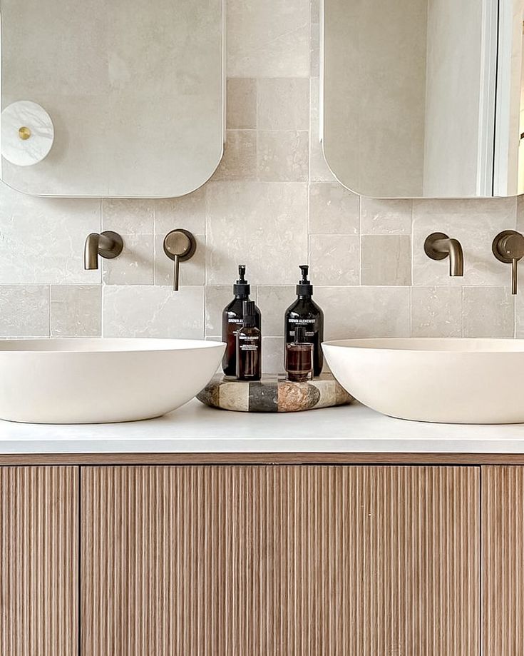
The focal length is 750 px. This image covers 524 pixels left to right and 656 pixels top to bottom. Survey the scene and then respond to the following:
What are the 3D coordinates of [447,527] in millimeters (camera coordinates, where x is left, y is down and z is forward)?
(-296, 318, 1204)

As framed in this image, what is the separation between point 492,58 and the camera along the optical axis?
1733mm

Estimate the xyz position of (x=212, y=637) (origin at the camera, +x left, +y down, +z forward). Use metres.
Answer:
(0.08, 0.50, 1.21)

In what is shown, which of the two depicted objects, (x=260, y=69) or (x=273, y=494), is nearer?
(x=273, y=494)

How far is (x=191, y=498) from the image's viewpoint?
3.95 feet

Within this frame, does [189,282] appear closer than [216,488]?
No

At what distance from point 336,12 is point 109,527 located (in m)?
1.23

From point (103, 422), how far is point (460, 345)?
0.80 metres

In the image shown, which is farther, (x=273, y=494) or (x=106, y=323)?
(x=106, y=323)

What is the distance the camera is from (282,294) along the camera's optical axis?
1777mm

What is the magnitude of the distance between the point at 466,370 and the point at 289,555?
1.35ft

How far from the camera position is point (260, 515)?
1.21 metres

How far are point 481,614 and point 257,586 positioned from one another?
36 cm

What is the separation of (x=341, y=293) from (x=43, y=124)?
0.79 meters

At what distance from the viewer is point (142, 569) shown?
1.21 meters

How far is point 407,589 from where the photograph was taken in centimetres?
121

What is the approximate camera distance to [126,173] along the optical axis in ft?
5.67

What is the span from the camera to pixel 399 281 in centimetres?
178

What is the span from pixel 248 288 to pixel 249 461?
1.71ft

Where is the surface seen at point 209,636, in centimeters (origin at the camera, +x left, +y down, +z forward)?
(8, 49, 121)

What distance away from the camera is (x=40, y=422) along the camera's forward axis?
4.28 feet
